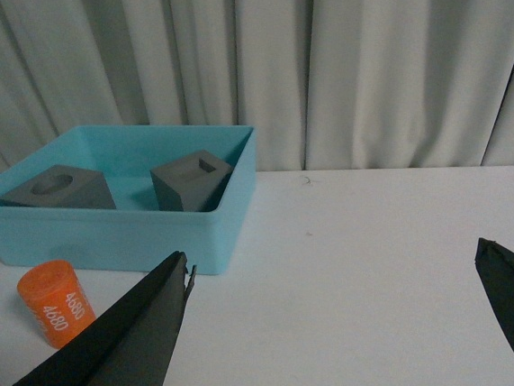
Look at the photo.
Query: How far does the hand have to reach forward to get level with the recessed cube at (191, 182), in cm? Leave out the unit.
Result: 33.3
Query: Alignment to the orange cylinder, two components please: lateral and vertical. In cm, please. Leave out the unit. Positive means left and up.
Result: (22.9, -18.9)
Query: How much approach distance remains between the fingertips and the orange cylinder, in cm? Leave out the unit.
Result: 15.4
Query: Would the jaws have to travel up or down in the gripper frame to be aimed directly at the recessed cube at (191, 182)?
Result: down
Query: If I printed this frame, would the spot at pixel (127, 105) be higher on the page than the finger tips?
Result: yes
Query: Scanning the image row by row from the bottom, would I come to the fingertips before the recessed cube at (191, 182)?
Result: yes
